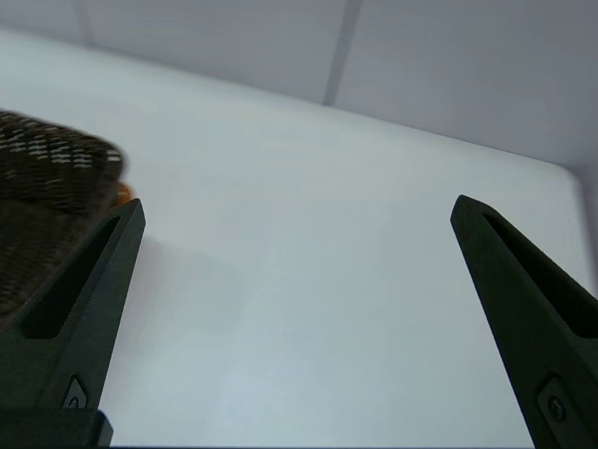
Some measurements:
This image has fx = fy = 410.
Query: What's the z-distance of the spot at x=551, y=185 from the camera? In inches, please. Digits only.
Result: 23.8
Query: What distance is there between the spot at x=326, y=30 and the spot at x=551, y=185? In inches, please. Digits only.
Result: 14.9
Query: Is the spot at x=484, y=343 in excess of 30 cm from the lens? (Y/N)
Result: Y
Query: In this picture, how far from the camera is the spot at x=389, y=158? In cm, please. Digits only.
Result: 59.4
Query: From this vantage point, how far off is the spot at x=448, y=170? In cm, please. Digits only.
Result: 59.5
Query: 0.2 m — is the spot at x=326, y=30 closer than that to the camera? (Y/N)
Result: N
